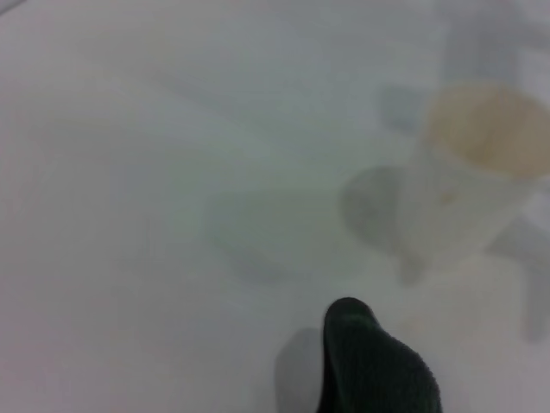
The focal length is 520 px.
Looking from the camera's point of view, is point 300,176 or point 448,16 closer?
point 300,176

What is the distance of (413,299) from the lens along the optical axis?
28.1 cm

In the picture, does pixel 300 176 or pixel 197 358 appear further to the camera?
pixel 300 176

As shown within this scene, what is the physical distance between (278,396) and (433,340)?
8.5cm

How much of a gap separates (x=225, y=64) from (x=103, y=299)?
0.208m

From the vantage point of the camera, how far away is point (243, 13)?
0.441 m

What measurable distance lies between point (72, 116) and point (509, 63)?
0.345 m

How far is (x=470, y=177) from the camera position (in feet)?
0.758

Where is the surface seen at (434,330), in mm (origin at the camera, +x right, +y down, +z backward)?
(81, 63, -271)

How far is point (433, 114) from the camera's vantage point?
0.263 metres

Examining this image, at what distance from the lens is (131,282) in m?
0.267

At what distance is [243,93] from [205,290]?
0.163 m

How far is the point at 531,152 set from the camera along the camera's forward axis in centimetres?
25.6

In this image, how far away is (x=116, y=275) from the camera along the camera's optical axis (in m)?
0.268

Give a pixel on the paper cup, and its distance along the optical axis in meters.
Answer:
[470,172], 0.229 meters

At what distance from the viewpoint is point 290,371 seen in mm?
247

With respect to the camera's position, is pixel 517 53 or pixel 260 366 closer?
pixel 260 366

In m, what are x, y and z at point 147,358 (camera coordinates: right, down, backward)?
(-0.059, 0.070, -0.242)
